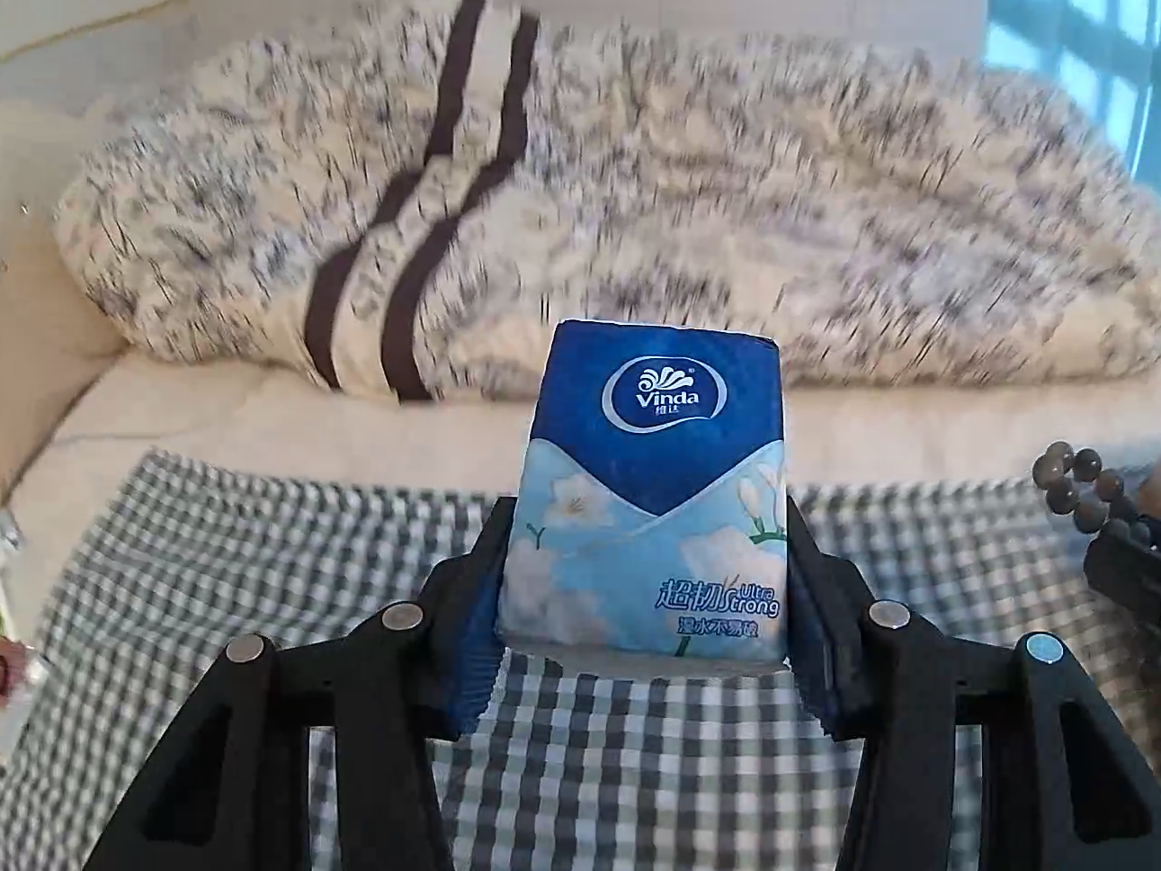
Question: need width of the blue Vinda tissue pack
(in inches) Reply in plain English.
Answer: The real-world width of the blue Vinda tissue pack is close to 2.0 inches.

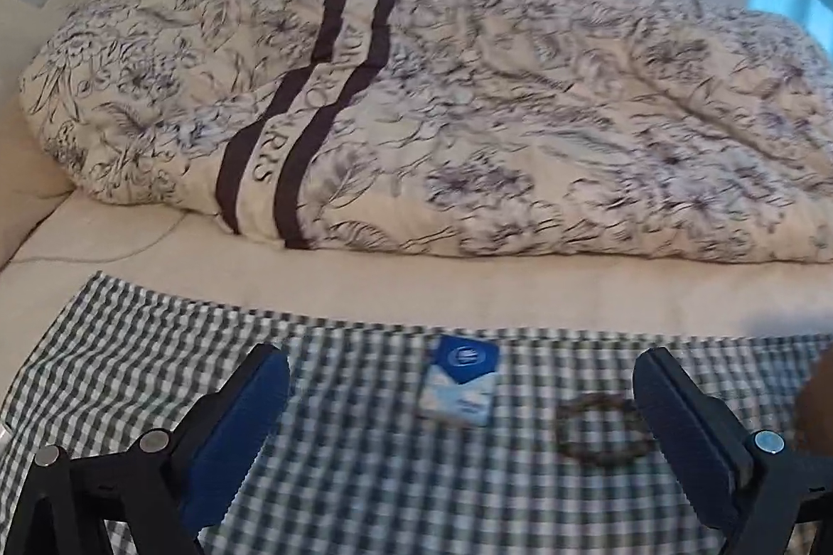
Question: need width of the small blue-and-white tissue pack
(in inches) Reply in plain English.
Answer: The real-world width of the small blue-and-white tissue pack is close to 2.1 inches.

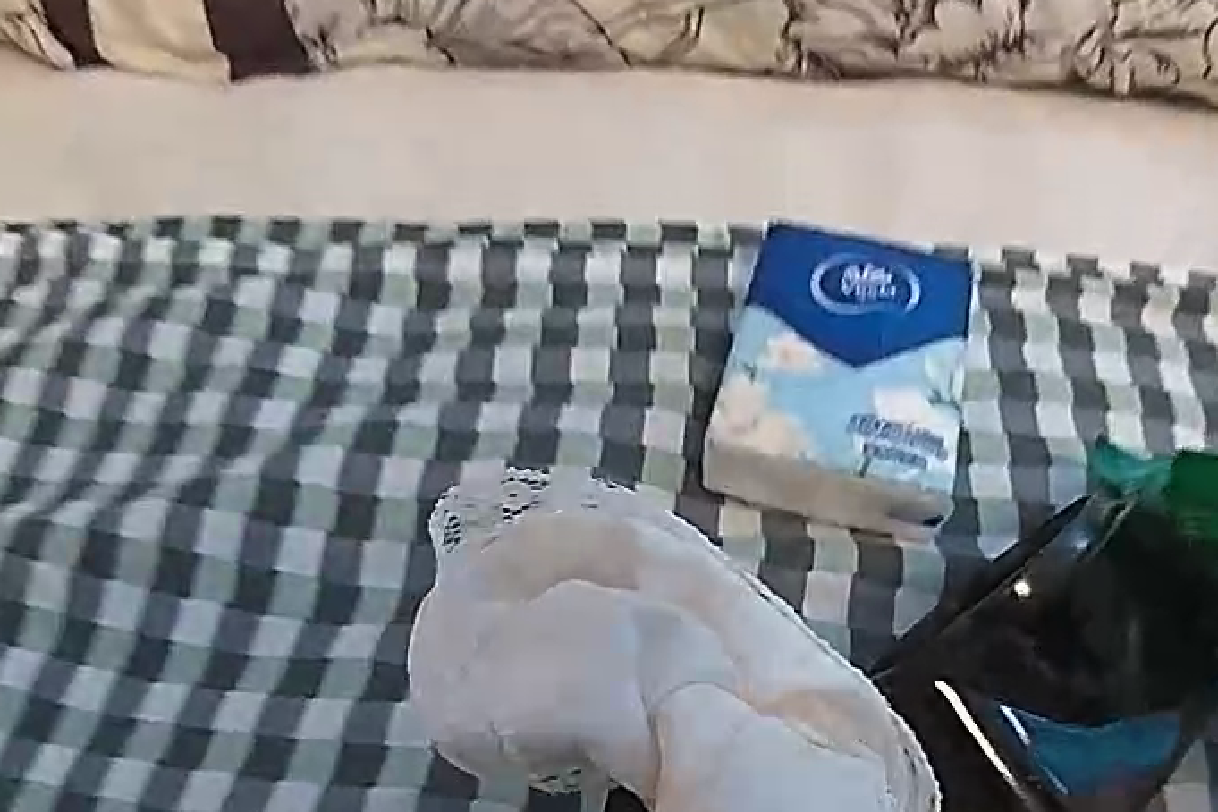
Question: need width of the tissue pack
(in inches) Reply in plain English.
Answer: The real-world width of the tissue pack is close to 2.0 inches.

